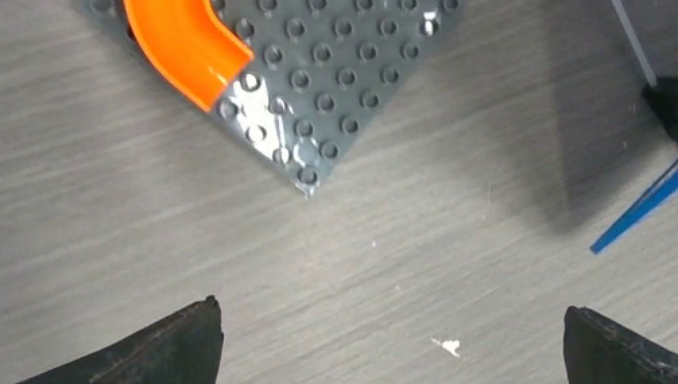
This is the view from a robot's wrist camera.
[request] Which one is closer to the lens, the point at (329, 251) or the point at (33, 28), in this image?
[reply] the point at (33, 28)
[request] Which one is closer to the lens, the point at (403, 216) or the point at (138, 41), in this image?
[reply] the point at (138, 41)
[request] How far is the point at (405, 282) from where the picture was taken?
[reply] around 32.4 cm
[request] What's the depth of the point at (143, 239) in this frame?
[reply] around 28.3 cm
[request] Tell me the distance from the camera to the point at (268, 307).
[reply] around 30.4 cm
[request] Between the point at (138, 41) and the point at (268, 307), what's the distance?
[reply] around 14.0 cm
